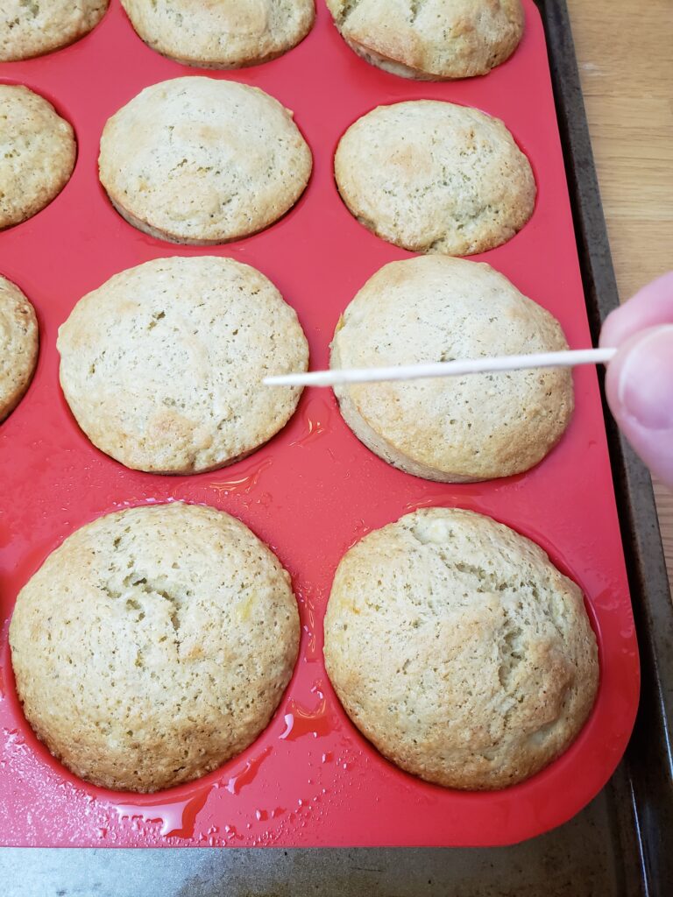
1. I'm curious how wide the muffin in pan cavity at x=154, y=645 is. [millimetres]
61 mm
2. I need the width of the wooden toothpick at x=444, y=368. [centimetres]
0.2 cm
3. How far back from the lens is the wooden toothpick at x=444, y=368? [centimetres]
16.7 cm
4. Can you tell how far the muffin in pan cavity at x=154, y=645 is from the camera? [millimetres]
204 mm
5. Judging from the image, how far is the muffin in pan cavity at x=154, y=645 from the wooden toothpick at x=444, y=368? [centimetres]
8.5 cm
